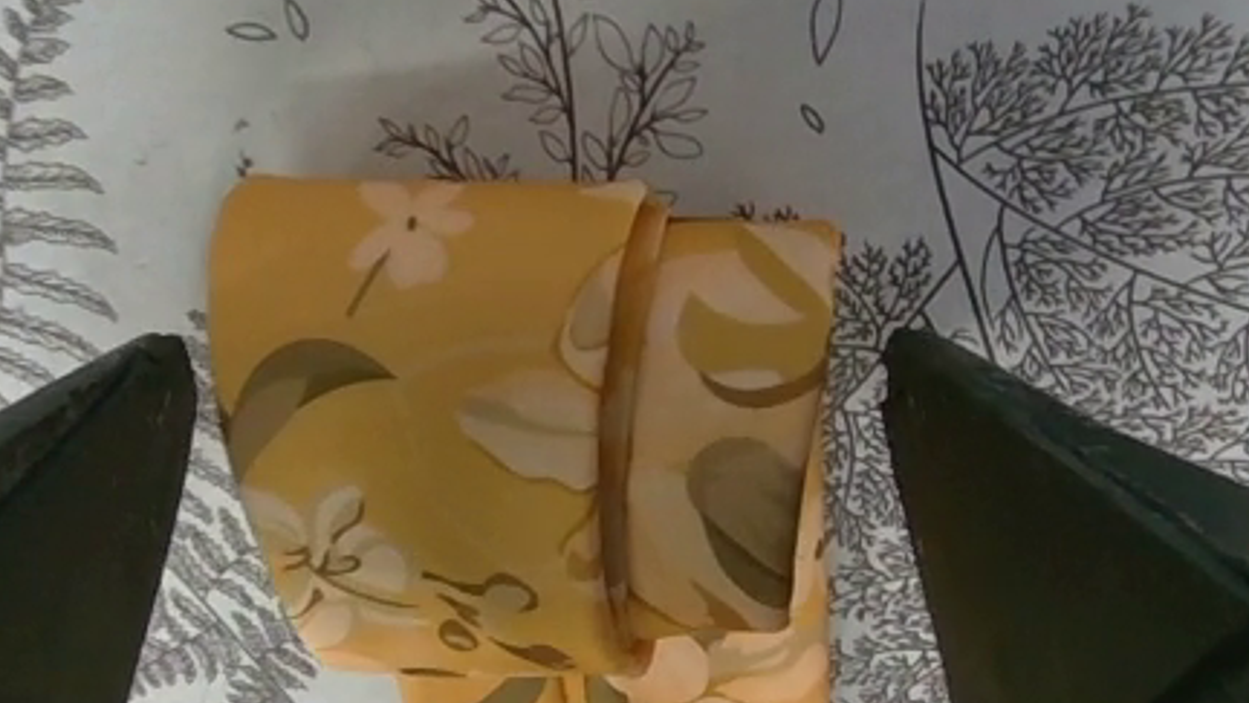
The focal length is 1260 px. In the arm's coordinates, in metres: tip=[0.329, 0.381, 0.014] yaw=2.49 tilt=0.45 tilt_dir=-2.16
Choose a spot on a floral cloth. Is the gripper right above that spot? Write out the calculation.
Floral cloth: pixel (524, 374)
Where the gripper would land: (534, 352)
Error right in the picture ≈ 0.001 m
Error up in the picture ≈ 0.016 m
Picture right, in the arm's axes = (cos(yaw), sin(yaw)) = (cos(2.49), sin(2.49)) = (-0.795, 0.606)
Picture up, in the arm's axes = (-sin(yaw), cos(yaw)) = (-0.606, -0.795)
Move = error right · picture right + error up · picture up = 0.001 · (-0.795, 0.606) + 0.016 · (-0.606, -0.795) = (-0.010, -0.012) m
Target = tip + move = (0.329, 0.381) + (-0.010, -0.012) = (0.319, 0.369) m
Distance to move = √((-0.010)² + (-0.012)²) = 0.016 m
Lined up (within 0.02 m)? 0.016 < 0.02, so yes
